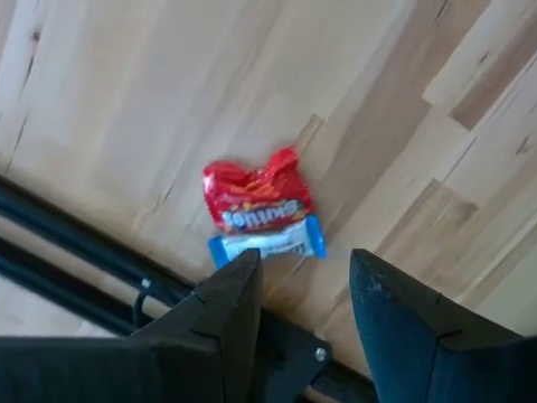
the small red packet left/right of gripper:
left
